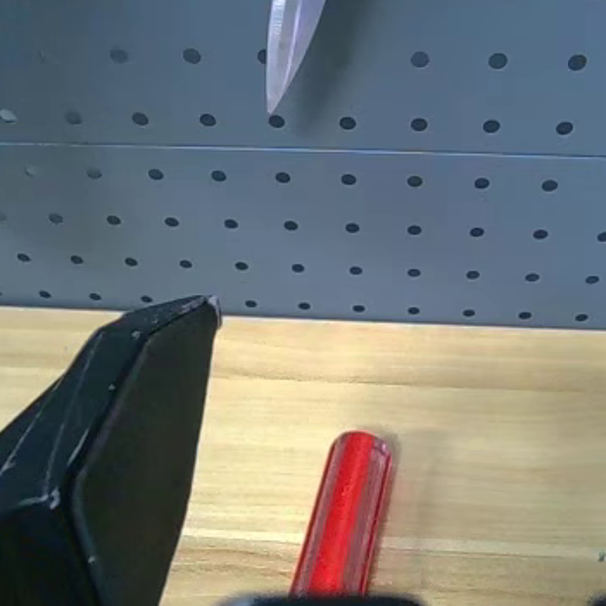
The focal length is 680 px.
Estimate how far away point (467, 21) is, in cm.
19.9
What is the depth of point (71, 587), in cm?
6.4
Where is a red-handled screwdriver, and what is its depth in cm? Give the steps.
Position in the image: (344, 536)
Opposite edges: (313, 508), (382, 525)
Span in the image = √((382 - 313)² + (525 - 508)²) = 71 px
Physical span ≈ 2.4 cm
Distance = focal length · physical span / span in the image = 680 · 2.4 / 71 = 23.0 cm
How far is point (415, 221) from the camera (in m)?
0.261
